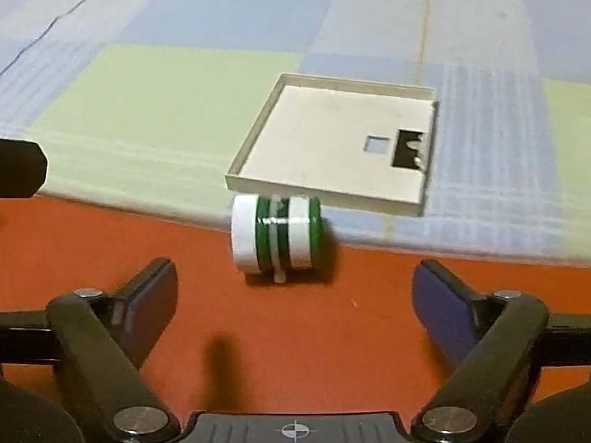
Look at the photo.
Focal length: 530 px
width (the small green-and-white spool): 33 mm.
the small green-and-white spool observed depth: 190 mm.
